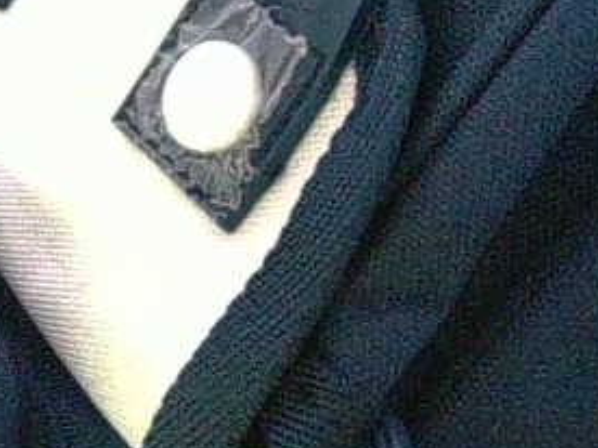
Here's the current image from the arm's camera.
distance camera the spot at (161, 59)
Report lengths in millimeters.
The camera is 108 millimeters from the spot at (161, 59).
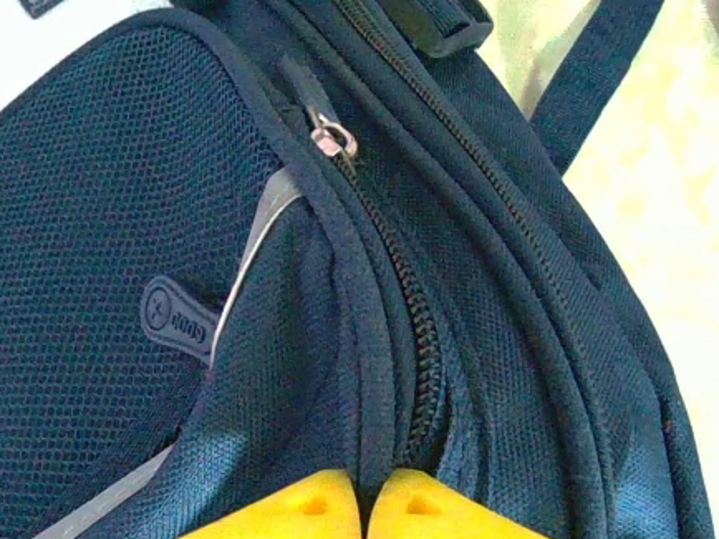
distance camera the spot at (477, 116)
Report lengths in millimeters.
The camera is 185 millimeters from the spot at (477, 116).
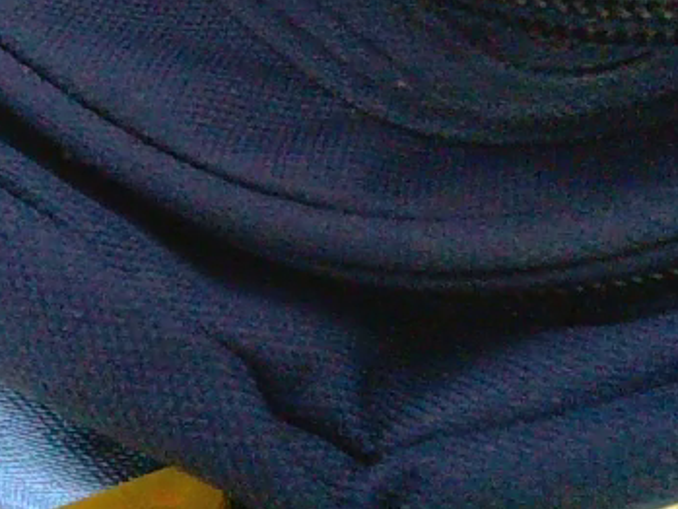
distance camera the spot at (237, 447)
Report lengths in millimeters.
The camera is 65 millimeters from the spot at (237, 447).
